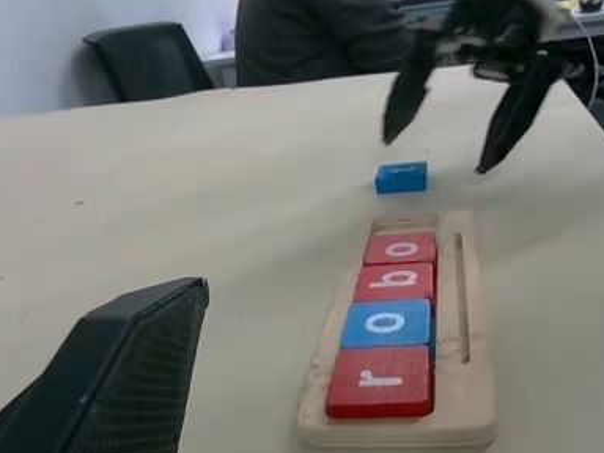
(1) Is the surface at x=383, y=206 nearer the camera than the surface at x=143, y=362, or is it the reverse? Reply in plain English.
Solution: In the comparison between the surface at x=383, y=206 and the surface at x=143, y=362, the closer to the camera is the surface at x=143, y=362.
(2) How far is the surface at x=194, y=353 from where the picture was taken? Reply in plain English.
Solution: From where the picture was taken, the surface at x=194, y=353 is about 9.8cm away.
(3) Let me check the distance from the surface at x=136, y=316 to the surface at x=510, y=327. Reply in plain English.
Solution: Straight-line distance, the surface at x=136, y=316 to the surface at x=510, y=327: 16.9cm.
